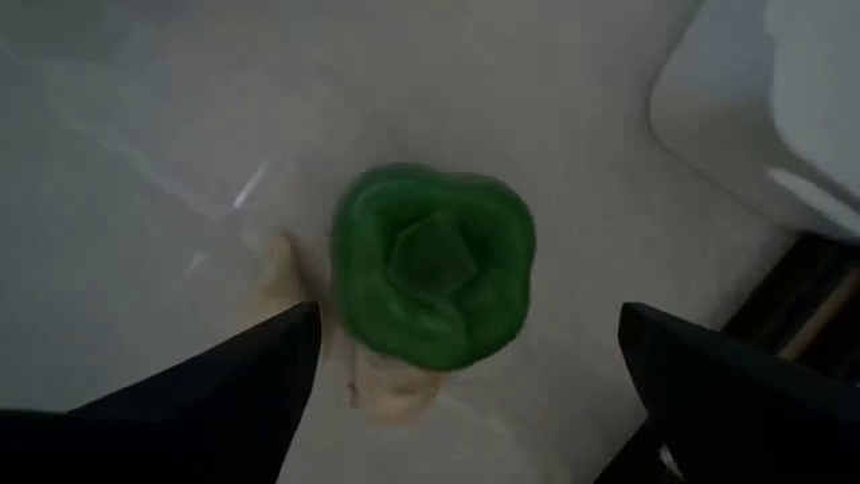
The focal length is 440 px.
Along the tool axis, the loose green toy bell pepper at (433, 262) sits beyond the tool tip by 2.8 cm.
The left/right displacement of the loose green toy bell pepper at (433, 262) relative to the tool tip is 1.1 cm to the left.
